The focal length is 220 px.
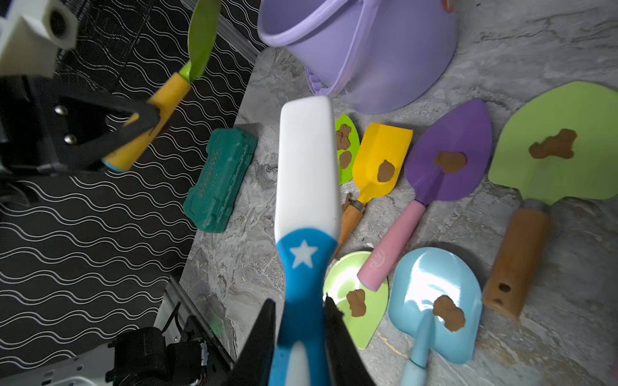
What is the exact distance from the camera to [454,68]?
267 millimetres

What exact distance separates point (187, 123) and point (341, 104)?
48.7cm

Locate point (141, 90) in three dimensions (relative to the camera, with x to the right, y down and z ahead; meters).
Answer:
(-0.412, -0.238, 0.564)

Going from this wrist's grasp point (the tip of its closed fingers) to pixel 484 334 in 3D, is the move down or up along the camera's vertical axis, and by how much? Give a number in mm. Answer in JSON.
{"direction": "down", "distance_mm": 65}

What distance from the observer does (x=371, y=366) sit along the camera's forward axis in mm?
231

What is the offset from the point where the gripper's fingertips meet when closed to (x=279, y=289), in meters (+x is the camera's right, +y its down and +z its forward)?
(-0.032, 0.102, 0.256)

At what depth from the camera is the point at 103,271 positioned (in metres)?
0.54

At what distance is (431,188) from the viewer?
0.24m

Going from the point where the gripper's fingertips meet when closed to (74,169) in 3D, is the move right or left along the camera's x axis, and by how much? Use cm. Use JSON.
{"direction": "left", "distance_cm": 17.5}

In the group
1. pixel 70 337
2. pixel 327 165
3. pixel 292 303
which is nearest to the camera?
pixel 292 303

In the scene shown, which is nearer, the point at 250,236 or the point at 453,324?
the point at 453,324

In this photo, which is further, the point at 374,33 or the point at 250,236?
the point at 250,236

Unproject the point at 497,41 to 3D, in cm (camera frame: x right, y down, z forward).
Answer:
(22.4, -15.5, 24.3)

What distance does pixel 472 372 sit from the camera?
0.594ft

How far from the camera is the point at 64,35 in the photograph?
19.6 centimetres

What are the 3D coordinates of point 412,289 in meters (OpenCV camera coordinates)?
(0.115, 0.096, 0.219)

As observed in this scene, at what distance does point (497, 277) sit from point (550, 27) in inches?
9.43

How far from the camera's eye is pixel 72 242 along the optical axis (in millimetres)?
495

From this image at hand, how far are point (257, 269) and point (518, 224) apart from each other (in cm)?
35.9

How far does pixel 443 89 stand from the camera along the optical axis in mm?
268

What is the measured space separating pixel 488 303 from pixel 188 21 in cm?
85.0

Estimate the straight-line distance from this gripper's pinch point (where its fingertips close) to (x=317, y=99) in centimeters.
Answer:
11.1

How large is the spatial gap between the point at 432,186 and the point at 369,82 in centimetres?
13.0

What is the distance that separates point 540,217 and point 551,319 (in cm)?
7.1

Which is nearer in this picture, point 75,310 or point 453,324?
point 453,324

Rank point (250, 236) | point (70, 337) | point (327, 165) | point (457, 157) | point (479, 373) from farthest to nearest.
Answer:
1. point (70, 337)
2. point (250, 236)
3. point (457, 157)
4. point (479, 373)
5. point (327, 165)

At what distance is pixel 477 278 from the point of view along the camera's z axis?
19.6 centimetres
